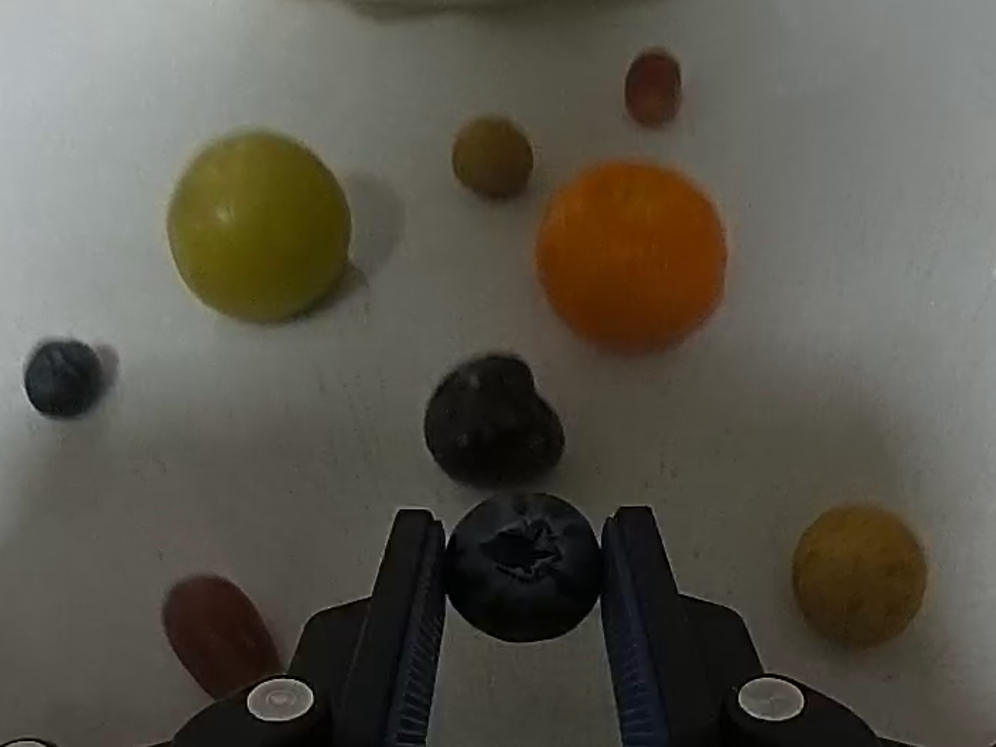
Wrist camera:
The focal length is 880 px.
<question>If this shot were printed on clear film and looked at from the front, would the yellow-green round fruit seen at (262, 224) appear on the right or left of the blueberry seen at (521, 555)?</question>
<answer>left</answer>
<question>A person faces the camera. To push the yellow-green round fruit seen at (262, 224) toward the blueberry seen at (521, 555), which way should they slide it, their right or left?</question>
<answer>left</answer>
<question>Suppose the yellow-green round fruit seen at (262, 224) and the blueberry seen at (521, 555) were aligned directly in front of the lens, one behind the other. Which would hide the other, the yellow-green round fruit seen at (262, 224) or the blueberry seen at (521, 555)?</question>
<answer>the blueberry</answer>
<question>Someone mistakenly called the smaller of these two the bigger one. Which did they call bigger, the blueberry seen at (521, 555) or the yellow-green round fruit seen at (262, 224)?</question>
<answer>the blueberry</answer>
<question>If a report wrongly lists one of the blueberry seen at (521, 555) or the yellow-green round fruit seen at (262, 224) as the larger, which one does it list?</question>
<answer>the blueberry</answer>
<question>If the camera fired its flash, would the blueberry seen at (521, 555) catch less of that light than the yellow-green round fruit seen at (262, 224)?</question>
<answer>no</answer>
